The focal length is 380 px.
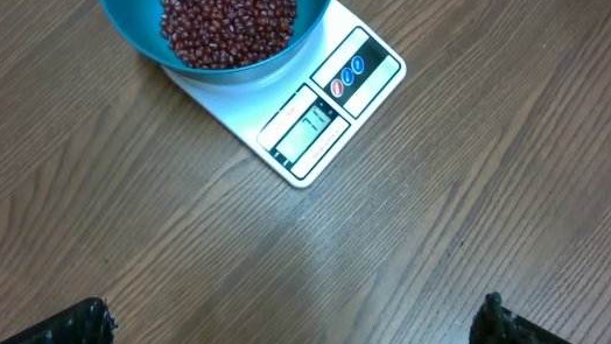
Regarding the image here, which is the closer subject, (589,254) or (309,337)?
(309,337)

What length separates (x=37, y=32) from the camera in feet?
1.16

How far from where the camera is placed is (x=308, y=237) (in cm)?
33.4

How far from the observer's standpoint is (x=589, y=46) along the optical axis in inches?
14.88

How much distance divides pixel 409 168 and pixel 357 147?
5.2 centimetres

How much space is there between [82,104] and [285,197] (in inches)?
8.06

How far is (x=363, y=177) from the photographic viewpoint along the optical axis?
345 mm

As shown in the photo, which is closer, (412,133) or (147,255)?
(147,255)

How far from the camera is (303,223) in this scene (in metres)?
0.34

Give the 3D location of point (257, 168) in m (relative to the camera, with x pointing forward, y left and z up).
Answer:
(0.341, 0.044, 0.003)

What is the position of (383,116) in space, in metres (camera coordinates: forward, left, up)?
(0.356, -0.072, 0.052)

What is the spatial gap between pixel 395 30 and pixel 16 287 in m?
0.41

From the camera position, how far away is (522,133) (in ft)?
1.18

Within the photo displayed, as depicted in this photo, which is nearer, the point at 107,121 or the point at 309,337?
the point at 309,337

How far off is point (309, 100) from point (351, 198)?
0.09 m

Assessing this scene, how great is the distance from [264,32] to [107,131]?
0.548 feet

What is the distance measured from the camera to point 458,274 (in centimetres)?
33.5

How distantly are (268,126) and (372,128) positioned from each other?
0.318 ft

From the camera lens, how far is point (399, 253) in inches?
13.21

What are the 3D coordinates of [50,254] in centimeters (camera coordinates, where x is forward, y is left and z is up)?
(31.9, 22.2, -7.2)

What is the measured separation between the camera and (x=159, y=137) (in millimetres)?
341
